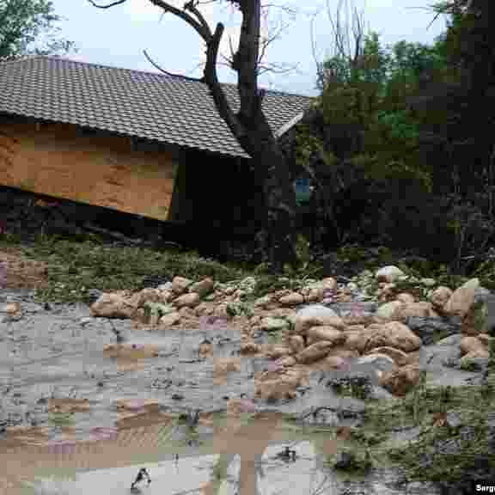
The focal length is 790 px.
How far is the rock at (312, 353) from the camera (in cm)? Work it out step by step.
Endpoints: (297, 361), (332, 343)
Actual size: about 29.2 cm
Apparent size = sqrt((332 - 297)^2 + (361 - 343)^2) = 39 px
Depth = focal length * actual size / apparent size = 790 * 29.2 / 39 = 591.5 cm
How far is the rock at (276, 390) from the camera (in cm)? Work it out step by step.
Endpoints: (255, 389), (297, 389)
Actual size: about 27.5 cm
Apparent size = 297 - 255 = 42 px
Depth = focal length * actual size / apparent size = 790 * 27.5 / 42 = 517.3 cm
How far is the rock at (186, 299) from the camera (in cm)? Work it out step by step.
Endpoints: (173, 301), (200, 298)
Actual size: about 27.6 cm
Apparent size = sqrt((200 - 173)^2 + (301 - 298)^2) = 27 px
Depth = focal length * actual size / apparent size = 790 * 27.6 / 27 = 807.6 cm
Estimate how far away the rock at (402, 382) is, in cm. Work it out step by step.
Endpoints: (378, 380), (420, 380)
Actual size: about 26.0 cm
Apparent size = 420 - 378 = 42 px
Depth = focal length * actual size / apparent size = 790 * 26.0 / 42 = 489.0 cm
